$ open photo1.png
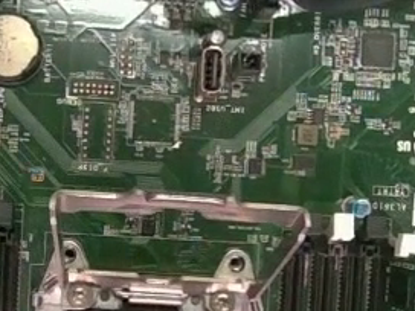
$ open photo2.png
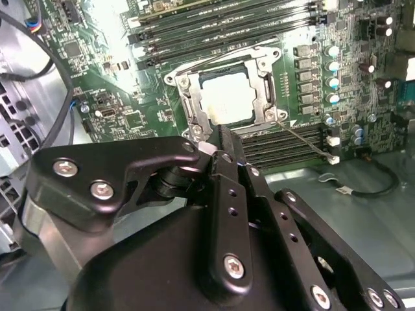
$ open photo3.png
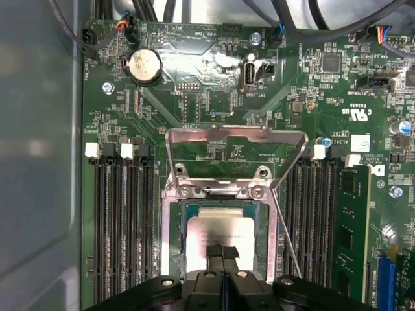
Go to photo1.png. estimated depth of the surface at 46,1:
20.0 cm
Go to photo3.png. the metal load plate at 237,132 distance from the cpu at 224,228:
6.2 cm
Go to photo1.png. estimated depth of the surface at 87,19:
20.1 cm
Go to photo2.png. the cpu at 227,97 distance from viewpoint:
22.8 cm
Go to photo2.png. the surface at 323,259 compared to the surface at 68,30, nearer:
the surface at 323,259
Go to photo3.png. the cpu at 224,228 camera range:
16.2 cm
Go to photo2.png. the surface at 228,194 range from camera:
9.1 cm
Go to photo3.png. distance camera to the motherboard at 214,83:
16.8 cm
